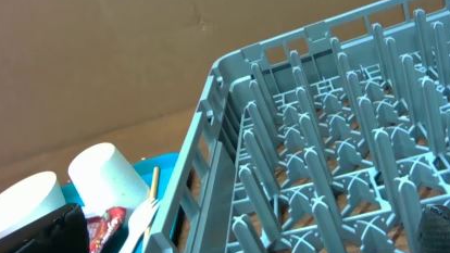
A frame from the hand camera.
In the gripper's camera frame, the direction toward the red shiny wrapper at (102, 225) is down.
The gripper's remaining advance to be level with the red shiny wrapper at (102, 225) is 21.8 centimeters.
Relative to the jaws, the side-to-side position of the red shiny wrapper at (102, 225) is 16.7 centimeters left.
